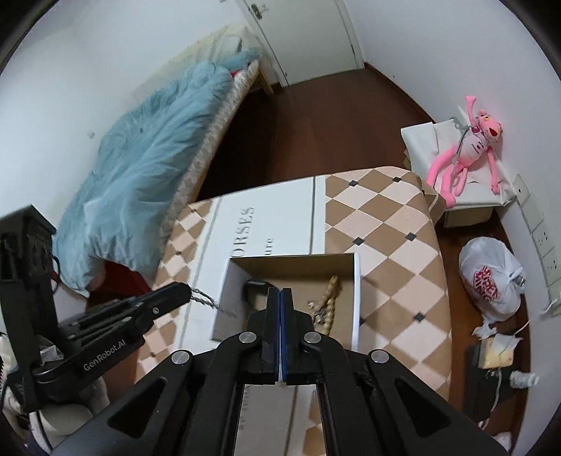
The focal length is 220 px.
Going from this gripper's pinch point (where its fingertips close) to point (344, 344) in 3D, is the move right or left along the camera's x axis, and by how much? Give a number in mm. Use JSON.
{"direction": "right", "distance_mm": 85}

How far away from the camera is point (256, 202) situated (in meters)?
0.45

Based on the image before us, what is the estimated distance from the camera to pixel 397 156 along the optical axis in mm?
940

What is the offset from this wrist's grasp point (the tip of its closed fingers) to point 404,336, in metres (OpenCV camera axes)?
(0.160, 0.088, 0.094)

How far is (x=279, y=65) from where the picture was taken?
169.2 centimetres

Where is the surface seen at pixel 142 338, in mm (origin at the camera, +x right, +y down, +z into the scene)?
(-85, 62, 105)

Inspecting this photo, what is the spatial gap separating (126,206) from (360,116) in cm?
140.8

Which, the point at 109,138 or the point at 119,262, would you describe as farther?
the point at 109,138

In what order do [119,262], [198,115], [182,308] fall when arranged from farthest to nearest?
[198,115], [119,262], [182,308]

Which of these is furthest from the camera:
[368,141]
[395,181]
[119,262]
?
[368,141]

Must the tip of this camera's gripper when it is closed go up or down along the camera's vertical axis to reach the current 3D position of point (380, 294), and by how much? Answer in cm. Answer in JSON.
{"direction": "down", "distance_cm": 3.9}

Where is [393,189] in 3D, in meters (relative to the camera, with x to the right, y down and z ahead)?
(0.201, -0.087, 0.335)

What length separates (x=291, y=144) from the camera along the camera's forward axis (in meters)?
1.29

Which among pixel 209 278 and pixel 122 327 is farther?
pixel 209 278

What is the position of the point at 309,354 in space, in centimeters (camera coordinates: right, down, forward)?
(1.2, 4.5, 7.5)

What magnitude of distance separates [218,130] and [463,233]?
110.4 centimetres

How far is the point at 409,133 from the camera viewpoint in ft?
2.26

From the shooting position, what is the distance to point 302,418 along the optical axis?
0.701 ft

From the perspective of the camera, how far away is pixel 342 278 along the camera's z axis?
0.29 m

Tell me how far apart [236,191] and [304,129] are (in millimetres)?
630

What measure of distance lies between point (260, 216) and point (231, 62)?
5.532 feet

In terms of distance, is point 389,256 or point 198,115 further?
point 198,115

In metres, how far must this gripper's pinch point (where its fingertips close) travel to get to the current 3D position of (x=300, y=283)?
0.19

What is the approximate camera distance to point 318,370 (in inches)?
2.63

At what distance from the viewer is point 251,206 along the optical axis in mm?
447

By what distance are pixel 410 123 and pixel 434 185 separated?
77.2cm

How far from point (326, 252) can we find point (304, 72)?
2277mm
